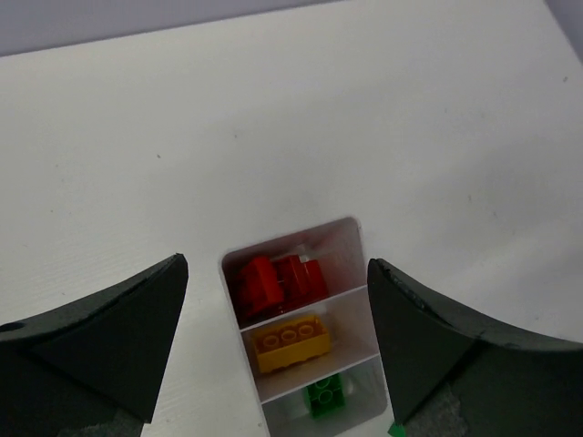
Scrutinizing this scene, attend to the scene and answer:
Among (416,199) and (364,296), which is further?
(416,199)

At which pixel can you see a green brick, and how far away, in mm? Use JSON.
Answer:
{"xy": [323, 396], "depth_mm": 301}

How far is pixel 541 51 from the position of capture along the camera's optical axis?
19.50 inches

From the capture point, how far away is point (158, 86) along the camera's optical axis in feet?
1.22

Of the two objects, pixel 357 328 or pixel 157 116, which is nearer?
pixel 357 328

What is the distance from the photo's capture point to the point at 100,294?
0.10 m

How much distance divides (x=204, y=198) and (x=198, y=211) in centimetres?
1.5

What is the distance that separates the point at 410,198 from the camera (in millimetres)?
396

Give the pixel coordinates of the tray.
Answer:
[363, 264]

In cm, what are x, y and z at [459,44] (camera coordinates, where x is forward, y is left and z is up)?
(46.9, -22.5, 23.5)

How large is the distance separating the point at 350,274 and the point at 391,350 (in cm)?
14.6

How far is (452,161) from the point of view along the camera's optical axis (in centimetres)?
41.9

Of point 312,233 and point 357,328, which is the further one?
point 357,328

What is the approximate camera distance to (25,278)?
30.4 centimetres

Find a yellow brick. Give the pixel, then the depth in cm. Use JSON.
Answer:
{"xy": [291, 341], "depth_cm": 30.1}

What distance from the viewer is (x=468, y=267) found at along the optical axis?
388mm

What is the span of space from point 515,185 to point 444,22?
0.24m

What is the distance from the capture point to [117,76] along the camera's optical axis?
36.5 centimetres

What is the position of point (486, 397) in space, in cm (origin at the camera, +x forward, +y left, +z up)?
(6.2, -3.4, -3.1)

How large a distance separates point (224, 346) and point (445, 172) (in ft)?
1.01
